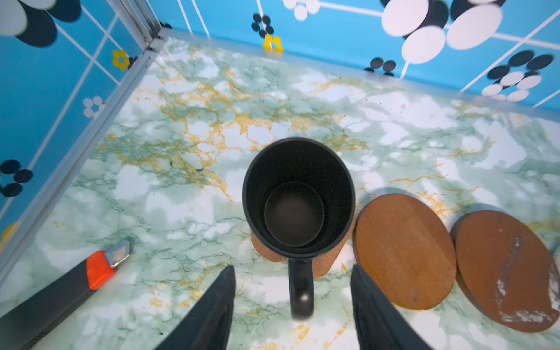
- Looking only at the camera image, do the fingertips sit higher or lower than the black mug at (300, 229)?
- The fingertips are lower in the camera image.
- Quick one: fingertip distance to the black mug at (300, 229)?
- From the fingertips, the distance to the black mug at (300, 229) comes to 130 millimeters.
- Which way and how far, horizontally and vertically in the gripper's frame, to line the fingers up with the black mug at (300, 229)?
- The in-plane displacement from the gripper axis to the black mug at (300, 229) amounts to 12 millimeters to the right and 75 millimeters down.
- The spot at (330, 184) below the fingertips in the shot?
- No.
